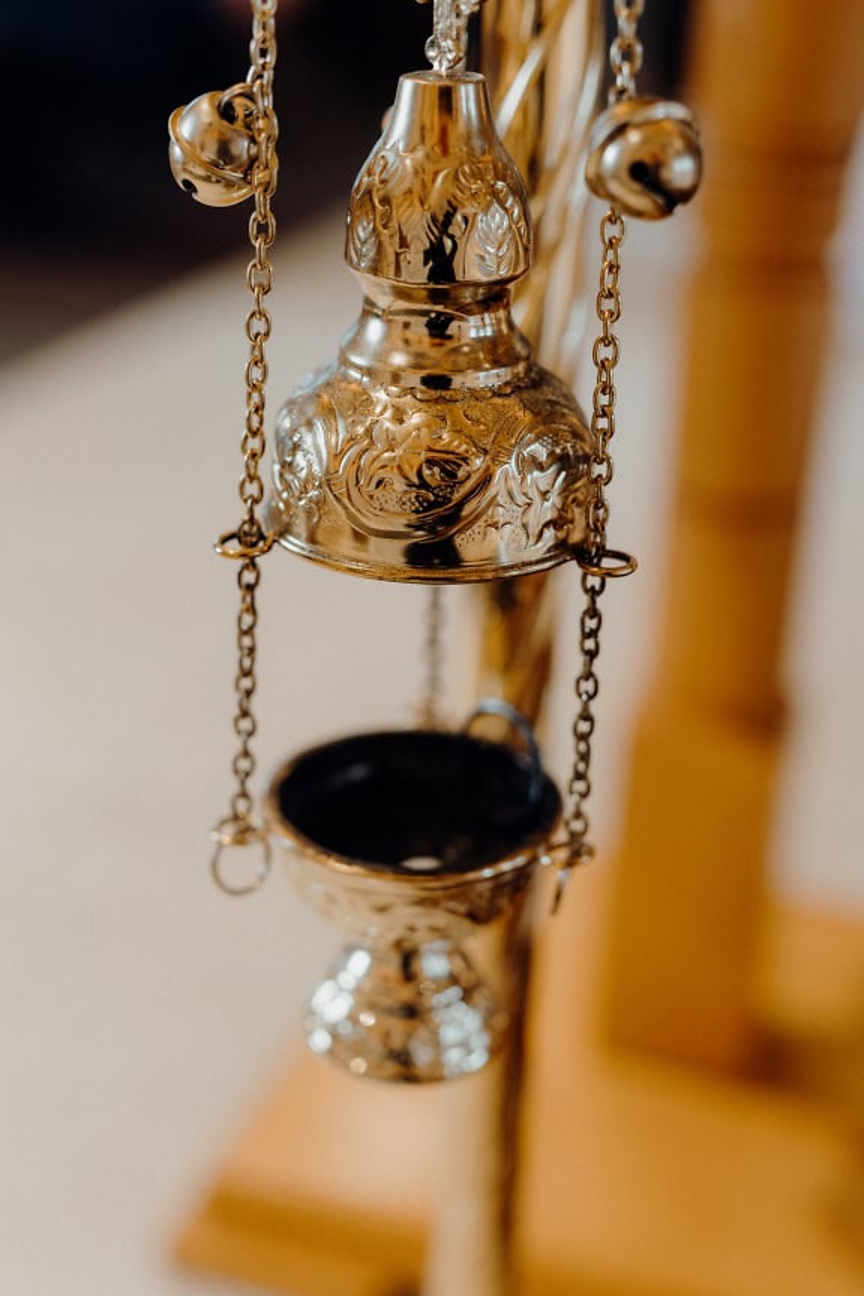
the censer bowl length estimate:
0.084 metres.
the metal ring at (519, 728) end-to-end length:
0.027 metres.
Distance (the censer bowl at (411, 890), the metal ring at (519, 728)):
0.105 metres.
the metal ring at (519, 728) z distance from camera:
0.655 metres.
